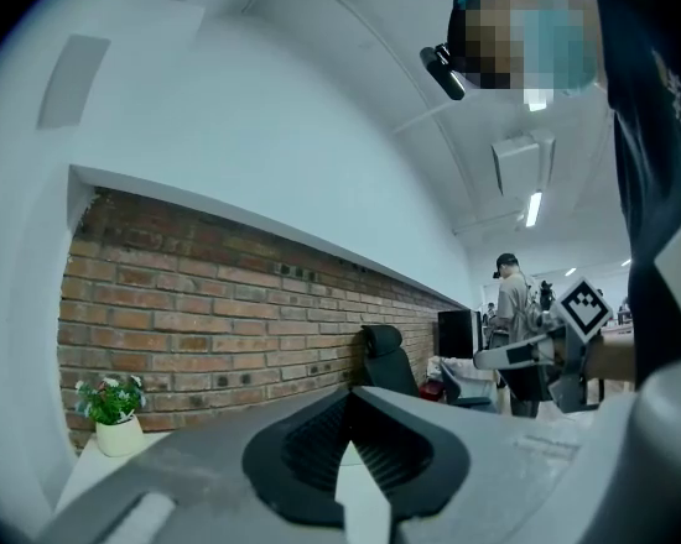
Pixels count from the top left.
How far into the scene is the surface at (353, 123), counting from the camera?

45.5 inches

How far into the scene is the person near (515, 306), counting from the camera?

44.7 inches

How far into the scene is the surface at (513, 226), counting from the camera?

122.4 inches

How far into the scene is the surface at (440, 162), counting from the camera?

83.2 inches

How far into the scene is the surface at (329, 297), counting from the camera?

34.6 inches

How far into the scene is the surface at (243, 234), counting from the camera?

25.3 inches

